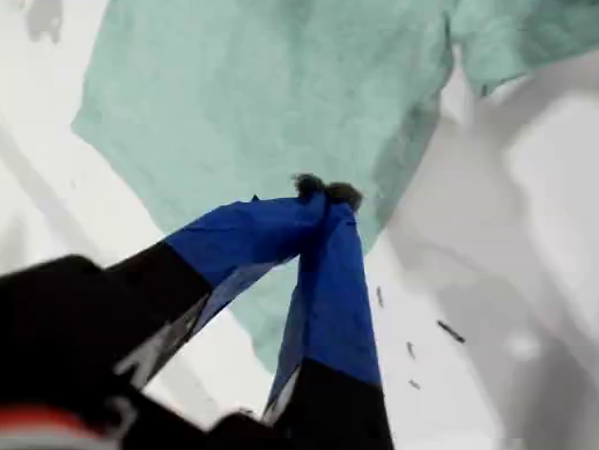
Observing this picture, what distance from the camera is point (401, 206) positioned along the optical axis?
0.29m

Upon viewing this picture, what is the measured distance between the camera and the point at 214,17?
1.171 ft

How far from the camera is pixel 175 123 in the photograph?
15.40 inches

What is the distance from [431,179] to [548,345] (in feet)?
0.31

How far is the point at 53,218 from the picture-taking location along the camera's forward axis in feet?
1.63

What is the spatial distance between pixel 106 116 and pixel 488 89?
11.57 inches

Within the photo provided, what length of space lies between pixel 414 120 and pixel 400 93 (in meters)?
0.02

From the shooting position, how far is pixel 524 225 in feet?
0.85

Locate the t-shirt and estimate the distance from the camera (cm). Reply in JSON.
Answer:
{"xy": [256, 72], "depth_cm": 34.1}

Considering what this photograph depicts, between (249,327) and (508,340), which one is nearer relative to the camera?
(508,340)

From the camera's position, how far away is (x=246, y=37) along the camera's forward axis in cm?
34.2

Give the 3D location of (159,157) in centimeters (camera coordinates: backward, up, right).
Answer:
(-40.6, 4.8, -10.0)

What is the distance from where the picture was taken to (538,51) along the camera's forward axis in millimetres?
244

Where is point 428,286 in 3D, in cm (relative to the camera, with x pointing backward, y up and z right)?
(-29.0, -3.2, 6.6)

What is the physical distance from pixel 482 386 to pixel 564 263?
0.07 metres

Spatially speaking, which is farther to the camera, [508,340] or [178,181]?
[178,181]

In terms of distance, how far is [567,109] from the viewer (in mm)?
241
